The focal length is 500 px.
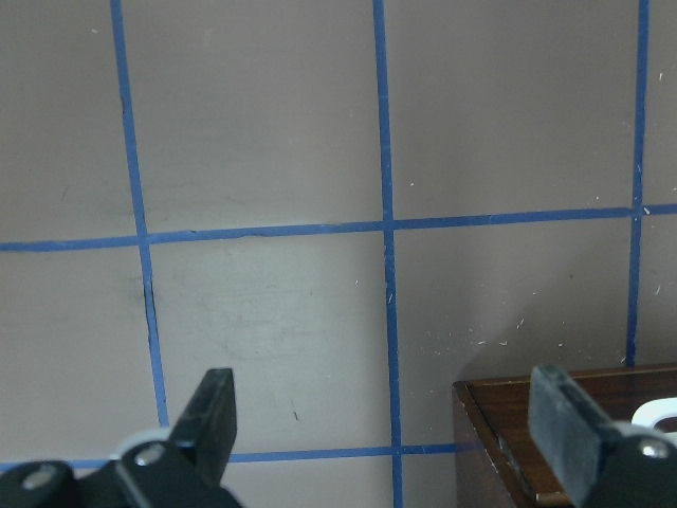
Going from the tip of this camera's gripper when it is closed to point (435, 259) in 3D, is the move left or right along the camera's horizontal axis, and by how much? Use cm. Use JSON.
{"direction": "right", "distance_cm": 7.5}

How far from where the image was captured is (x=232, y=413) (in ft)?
0.462

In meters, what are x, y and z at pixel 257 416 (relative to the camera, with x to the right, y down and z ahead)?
(-0.092, 0.169, 0.511)

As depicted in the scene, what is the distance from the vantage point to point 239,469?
52.0 cm

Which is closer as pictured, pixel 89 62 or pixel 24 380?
pixel 89 62

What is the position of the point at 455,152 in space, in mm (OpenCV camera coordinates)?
(103, -95, 471)

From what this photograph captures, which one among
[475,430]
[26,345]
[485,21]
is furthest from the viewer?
[26,345]

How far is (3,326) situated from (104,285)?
0.114 m

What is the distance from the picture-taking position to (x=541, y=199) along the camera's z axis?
1.565ft

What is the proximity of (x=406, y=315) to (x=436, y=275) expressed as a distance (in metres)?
0.050

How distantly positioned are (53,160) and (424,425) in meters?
0.451

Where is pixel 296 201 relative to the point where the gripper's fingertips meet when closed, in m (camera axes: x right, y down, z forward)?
(-0.060, -0.088, 0.318)

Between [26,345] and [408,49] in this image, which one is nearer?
[408,49]

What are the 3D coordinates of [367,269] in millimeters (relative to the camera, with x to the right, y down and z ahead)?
(20, 16, 488)

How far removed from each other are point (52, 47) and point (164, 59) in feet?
0.342

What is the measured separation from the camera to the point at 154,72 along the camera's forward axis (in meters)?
0.459

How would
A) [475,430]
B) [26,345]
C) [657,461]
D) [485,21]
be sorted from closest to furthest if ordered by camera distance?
[657,461] < [475,430] < [485,21] < [26,345]

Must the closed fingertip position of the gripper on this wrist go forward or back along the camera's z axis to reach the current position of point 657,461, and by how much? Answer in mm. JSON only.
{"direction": "back", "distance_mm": 68}

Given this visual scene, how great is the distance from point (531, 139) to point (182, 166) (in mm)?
333

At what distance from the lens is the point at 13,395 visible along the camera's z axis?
0.508 meters

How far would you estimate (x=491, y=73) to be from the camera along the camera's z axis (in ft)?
1.508

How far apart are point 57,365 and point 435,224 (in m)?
0.407

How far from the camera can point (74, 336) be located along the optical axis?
0.498 metres

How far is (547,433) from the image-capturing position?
129 mm

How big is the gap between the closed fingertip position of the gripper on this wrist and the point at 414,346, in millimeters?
349

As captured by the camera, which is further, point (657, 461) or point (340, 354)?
point (340, 354)

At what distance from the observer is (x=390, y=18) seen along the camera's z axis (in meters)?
0.452
